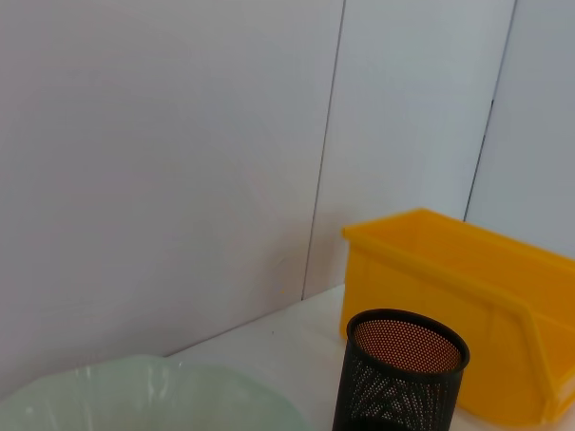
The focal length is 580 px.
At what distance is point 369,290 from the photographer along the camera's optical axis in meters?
0.544

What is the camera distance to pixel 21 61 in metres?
0.352

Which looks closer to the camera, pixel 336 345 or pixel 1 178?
pixel 1 178

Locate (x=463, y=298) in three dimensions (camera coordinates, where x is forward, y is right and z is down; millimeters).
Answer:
(468, 140, 67)

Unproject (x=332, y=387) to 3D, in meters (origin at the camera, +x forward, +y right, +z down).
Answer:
(0.506, 0.039, 0.151)

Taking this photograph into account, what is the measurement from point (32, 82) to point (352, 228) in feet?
0.997

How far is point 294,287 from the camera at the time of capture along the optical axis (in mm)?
639

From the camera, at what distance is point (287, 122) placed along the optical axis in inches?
21.69

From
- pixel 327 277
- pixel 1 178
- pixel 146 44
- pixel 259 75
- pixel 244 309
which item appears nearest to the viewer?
pixel 1 178

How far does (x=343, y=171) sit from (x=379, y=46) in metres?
0.139

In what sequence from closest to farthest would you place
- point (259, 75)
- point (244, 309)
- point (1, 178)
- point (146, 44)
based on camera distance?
point (1, 178) → point (146, 44) → point (259, 75) → point (244, 309)

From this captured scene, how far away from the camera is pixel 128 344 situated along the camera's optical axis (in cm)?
48.2

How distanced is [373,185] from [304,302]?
0.547 feet

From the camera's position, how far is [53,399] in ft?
1.227

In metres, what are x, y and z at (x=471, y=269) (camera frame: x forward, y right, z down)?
(0.608, 0.192, 0.056)

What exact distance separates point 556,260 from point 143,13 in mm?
419

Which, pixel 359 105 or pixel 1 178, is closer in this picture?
pixel 1 178

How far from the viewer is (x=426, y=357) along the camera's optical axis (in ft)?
1.397

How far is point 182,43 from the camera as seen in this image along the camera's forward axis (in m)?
0.436

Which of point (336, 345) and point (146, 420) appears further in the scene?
point (336, 345)

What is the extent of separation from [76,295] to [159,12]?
8.46 inches

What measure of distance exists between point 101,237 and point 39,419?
0.432 feet

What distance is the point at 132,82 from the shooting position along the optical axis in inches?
16.28
